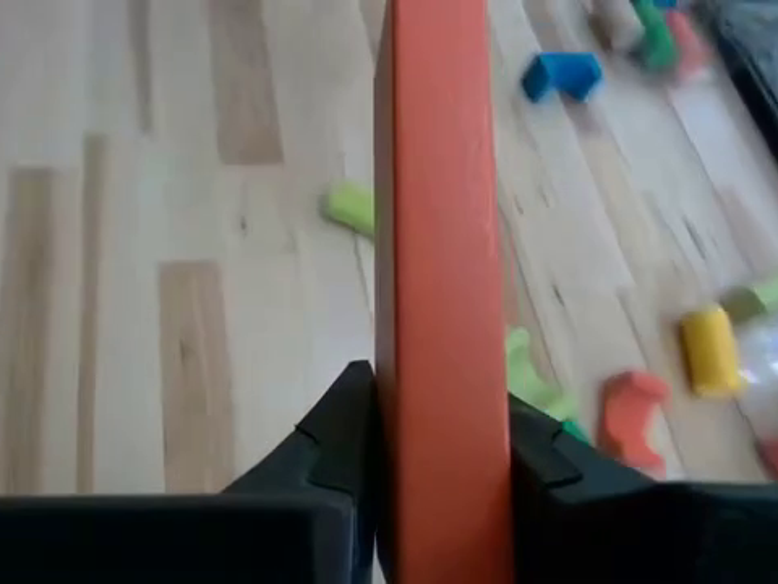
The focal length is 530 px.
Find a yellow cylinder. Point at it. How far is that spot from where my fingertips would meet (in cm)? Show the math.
Where the fingertips would meet: at (415, 385), depth ≈ 10.9 cm
Yellow cylinder: at (709, 341), depth ≈ 37.7 cm
Forward = object depth − fingertip depth = 37.7 − 10.9 = 26.8 cm
Right of the fingertips ≈ 23.9 cm
Down from the fingertips ≈ 1.5 cm
Straight-line distance = √(forward² + right² + down²) = √(26.8² + 23.9² + 1.5²) = 35.9 cm
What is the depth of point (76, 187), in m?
0.336
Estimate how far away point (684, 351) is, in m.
0.397
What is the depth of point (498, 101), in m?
0.462
